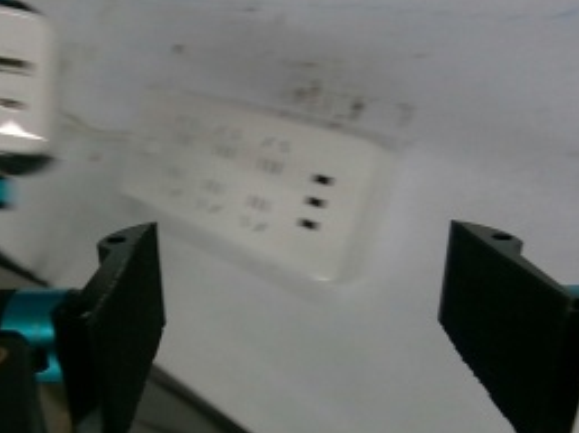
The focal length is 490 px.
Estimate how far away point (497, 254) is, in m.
0.09
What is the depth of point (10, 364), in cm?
6.4
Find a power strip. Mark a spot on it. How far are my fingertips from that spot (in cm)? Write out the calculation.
Where the fingertips would meet: at (293, 286), depth: about 11.2 cm
Power strip: at (268, 178), depth: about 31.4 cm
Ahead = object depth - fingertip depth = 31.4 - 11.2 = 20.2 cm
Right of the fingertips: about 0.0 cm
Down from the fingertips: about -5.7 cm
Total distance = sqrt(ahead^2 + right^2 + down^2) = sqrt(20.2^2 + 0.0^2 + (-5.7)^2) = 21.0 cm
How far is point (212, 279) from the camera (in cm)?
37.9
